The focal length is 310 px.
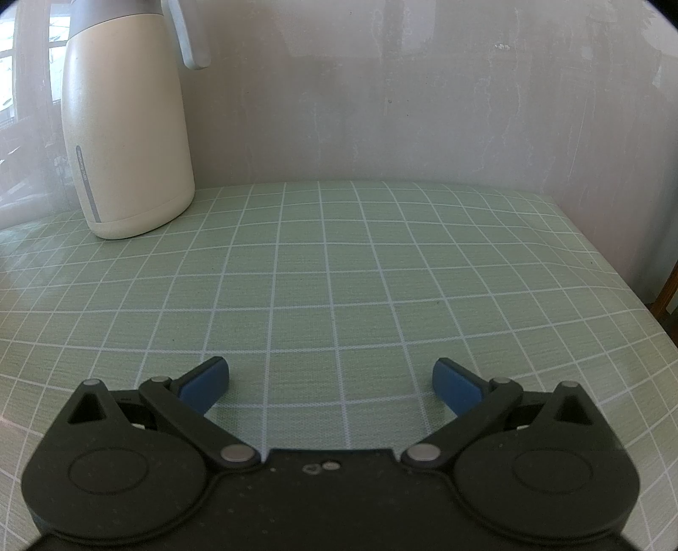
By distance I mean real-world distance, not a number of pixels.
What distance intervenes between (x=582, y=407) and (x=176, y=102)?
33.5cm

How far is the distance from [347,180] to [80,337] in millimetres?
318

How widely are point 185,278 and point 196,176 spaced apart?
19.7 centimetres

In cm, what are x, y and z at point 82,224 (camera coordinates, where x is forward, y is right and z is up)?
(28.8, -29.9, 7.7)

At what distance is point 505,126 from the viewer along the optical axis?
0.318 m

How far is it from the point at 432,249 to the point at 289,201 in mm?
146

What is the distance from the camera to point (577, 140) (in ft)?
1.044

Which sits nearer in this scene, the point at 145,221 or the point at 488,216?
the point at 145,221

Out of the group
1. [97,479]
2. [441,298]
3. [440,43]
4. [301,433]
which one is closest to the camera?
[97,479]

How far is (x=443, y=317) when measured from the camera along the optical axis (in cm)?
18.2

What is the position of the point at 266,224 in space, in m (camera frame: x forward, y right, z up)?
(0.266, -0.056, 0.056)

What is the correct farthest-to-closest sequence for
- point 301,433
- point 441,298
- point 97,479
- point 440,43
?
point 440,43
point 441,298
point 301,433
point 97,479

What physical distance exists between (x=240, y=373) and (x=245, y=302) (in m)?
0.052

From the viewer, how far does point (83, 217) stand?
30.1cm

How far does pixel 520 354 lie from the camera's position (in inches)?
6.19

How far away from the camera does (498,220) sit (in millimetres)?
288

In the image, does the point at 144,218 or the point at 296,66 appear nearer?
the point at 144,218

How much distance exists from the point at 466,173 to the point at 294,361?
1.098 ft

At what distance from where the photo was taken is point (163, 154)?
233mm

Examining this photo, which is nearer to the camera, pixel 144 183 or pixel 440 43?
pixel 144 183

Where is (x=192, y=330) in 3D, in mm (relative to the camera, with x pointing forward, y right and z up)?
(171, -81, -25)

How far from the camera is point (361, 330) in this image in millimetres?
175

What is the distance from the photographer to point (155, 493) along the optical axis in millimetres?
40
